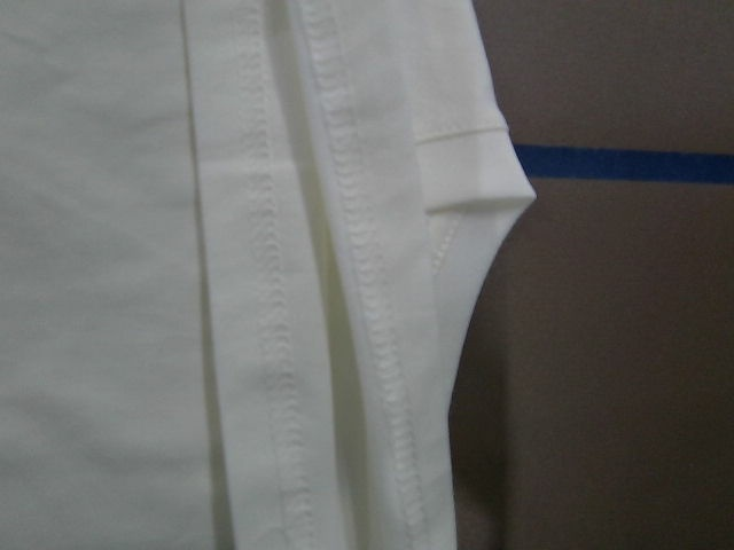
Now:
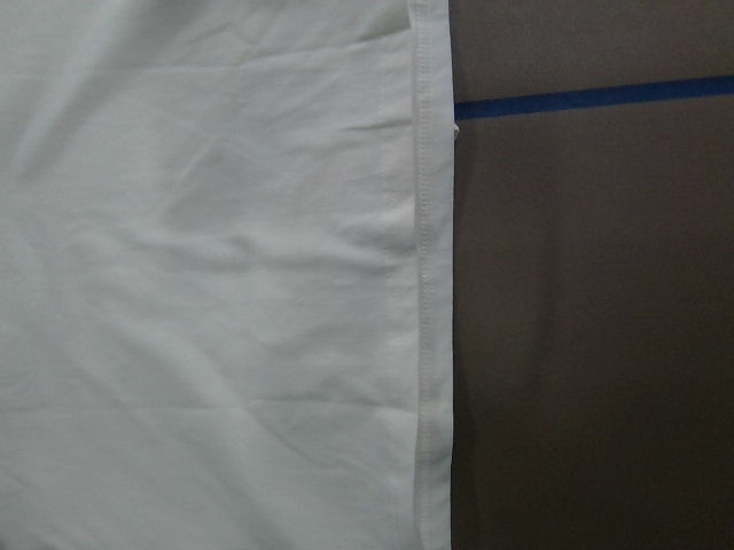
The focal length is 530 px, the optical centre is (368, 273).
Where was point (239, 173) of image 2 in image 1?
[23, 247]
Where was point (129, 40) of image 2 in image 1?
out of view
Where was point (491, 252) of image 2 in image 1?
[540, 424]
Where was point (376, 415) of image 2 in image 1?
out of view
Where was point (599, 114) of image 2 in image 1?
[705, 200]
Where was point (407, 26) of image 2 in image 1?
out of view
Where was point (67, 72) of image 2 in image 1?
out of view
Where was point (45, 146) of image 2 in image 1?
out of view
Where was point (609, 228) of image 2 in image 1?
[707, 383]
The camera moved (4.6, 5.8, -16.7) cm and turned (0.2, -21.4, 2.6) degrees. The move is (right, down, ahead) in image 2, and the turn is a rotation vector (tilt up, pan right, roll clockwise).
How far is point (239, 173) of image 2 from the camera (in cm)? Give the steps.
Same point in image 1: (23, 247)
Lens distortion: small
Without the rotation = (23, 247) rotated by (-0.2, 21.4, -2.6) degrees = (258, 262)
Shift in y = 262 − 173 = 89 px
Pixels from centre = 262 − 273 = -11 px
Depth = (focal length × move down − pixels from centre × move ahead) / shift = (530 × 5.8 − (-11) × (-16.7)) / 89 = (3074 − 183.7) / 89 = 2890.3 / 89 = 32.5 cm
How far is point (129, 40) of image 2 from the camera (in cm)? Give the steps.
Same point in image 1: out of view, so can't triangulate
Estimated depth ≈ 33.1 cm
